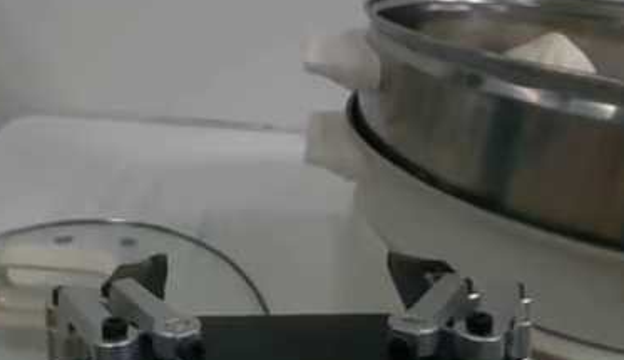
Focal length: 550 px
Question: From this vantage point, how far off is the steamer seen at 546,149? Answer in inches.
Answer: 9.8 in.

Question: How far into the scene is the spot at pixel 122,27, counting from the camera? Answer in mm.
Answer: 650 mm.

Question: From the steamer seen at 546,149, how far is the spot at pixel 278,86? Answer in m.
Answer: 0.478 m.

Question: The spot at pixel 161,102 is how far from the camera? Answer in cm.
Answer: 69.7 cm.

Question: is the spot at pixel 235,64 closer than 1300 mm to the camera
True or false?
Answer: True.

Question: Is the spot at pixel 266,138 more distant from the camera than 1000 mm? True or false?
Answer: False.

